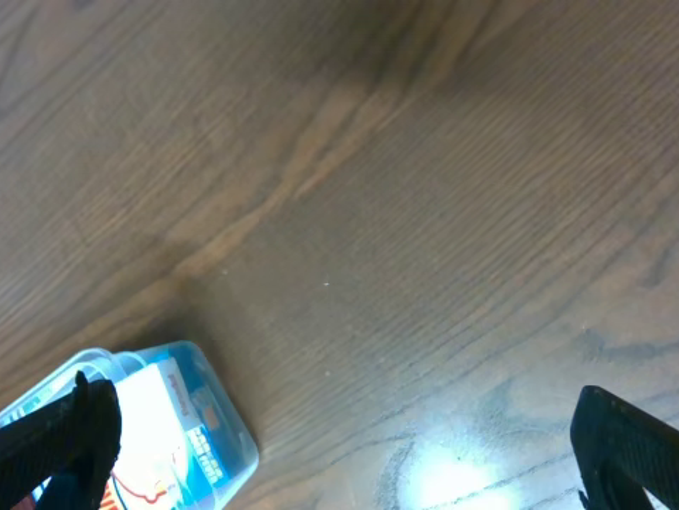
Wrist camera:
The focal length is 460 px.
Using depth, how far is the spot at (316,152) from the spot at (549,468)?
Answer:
0.255 metres
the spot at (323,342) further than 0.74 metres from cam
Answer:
no
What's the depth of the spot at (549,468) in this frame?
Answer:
0.282 metres
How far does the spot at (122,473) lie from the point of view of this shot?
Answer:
0.330 metres
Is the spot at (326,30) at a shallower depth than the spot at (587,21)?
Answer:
no
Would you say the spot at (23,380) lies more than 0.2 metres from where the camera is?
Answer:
yes
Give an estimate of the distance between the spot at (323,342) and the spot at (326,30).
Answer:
0.217 metres
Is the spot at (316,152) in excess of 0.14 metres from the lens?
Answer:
yes
